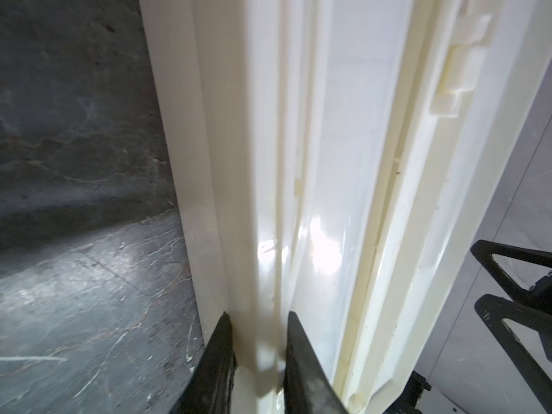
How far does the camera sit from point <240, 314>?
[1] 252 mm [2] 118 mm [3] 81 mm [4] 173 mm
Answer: [3] 81 mm
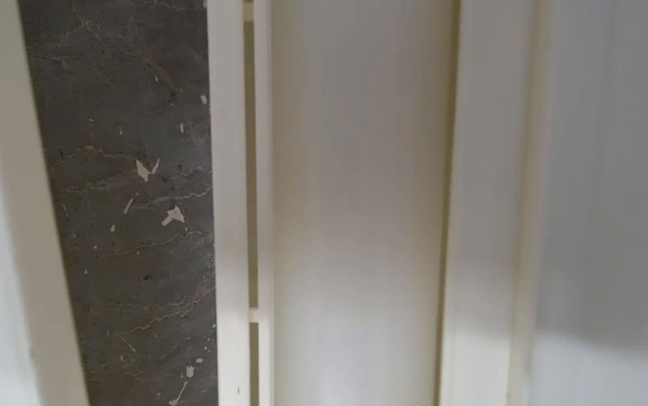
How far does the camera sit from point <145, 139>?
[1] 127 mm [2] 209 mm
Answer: [2] 209 mm
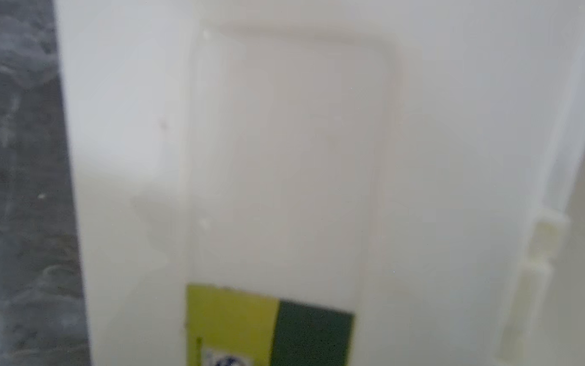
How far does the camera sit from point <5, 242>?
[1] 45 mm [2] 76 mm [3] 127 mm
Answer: [2] 76 mm
